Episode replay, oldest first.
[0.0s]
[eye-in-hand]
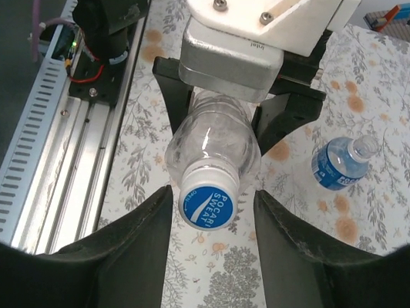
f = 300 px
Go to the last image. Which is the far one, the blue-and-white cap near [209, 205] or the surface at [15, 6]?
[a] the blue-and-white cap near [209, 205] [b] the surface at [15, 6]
[b]
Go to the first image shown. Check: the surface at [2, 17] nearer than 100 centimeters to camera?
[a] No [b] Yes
[b]
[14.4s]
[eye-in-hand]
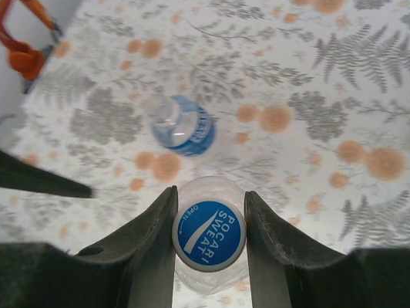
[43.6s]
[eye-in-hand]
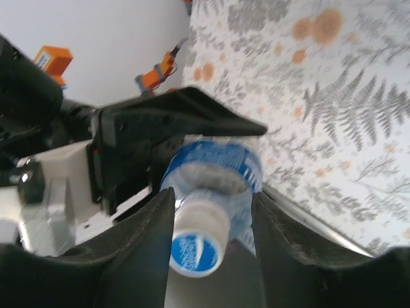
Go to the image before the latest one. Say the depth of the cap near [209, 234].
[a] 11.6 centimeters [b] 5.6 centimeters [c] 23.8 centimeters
[a]
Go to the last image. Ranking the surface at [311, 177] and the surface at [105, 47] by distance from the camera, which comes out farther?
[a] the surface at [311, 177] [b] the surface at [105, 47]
[b]
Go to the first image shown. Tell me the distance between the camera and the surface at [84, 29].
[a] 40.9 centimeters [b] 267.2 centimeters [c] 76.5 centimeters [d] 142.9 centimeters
[a]
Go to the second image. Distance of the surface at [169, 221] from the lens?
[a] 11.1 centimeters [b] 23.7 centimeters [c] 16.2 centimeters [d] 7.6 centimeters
[a]
